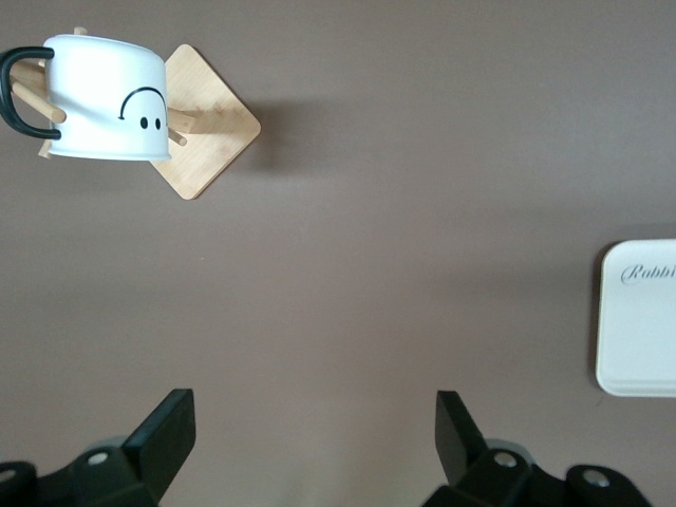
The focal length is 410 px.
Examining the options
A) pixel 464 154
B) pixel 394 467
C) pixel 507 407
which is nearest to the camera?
pixel 464 154

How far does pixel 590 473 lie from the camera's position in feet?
0.322

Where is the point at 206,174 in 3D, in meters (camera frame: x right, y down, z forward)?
(-0.197, -0.121, 0.597)

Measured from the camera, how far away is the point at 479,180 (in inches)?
21.86

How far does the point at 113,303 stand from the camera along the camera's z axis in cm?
66.4

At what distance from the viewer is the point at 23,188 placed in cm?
64.8

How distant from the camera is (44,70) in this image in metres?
0.304

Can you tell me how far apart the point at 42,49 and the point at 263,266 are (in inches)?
14.93

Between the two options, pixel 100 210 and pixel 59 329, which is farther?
pixel 59 329

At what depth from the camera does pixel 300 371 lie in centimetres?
64.1

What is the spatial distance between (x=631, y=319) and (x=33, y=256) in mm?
917

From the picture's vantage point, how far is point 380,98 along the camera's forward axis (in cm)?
55.3

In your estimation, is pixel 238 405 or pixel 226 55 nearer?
pixel 226 55

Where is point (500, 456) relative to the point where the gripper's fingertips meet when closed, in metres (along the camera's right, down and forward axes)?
(0.052, -0.010, -0.057)

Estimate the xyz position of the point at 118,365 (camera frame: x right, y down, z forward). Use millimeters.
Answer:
(-374, 182, 684)

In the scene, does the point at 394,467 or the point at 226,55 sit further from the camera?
the point at 394,467

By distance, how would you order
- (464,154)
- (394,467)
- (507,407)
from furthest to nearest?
(394,467) > (507,407) > (464,154)

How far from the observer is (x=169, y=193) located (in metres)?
0.618

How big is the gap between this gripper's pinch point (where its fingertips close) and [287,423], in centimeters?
54.2

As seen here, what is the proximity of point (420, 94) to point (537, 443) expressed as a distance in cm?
53.6

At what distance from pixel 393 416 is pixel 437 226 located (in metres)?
0.302

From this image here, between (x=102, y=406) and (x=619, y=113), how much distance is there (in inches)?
35.60

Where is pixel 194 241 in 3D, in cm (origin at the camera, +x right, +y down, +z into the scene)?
(-22.4, -2.5, 62.6)

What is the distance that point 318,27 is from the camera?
547 mm

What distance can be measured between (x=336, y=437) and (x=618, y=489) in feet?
2.013

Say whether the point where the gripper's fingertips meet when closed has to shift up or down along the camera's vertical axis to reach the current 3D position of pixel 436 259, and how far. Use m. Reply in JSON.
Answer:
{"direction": "up", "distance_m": 0.060}

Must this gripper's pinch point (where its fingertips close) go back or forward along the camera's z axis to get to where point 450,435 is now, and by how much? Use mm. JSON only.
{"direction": "back", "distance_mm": 35}
